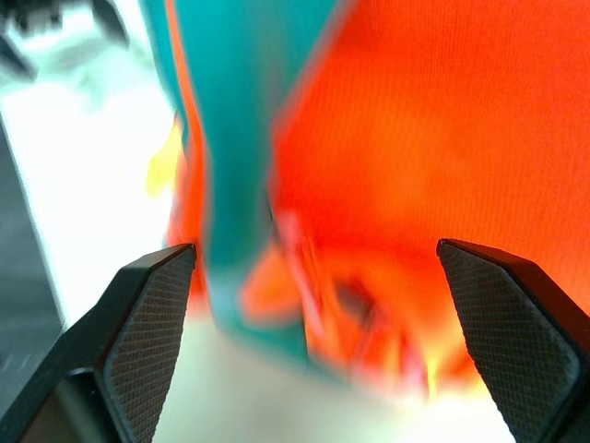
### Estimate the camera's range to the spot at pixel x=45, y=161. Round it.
From the lens, the spot at pixel x=45, y=161 is about 31 centimeters away.

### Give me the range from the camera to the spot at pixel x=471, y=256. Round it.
From the viewpoint of this photo, the spot at pixel x=471, y=256 is 9 centimeters away.

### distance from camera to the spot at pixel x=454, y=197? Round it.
The spot at pixel x=454, y=197 appears at a camera distance of 11 centimeters.

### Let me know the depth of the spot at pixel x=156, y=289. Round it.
Measured from the camera, the spot at pixel x=156, y=289 is 7 centimeters away.

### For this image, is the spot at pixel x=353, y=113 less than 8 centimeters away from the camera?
no

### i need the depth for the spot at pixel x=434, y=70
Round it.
The camera depth at the spot at pixel x=434, y=70 is 11 centimeters.

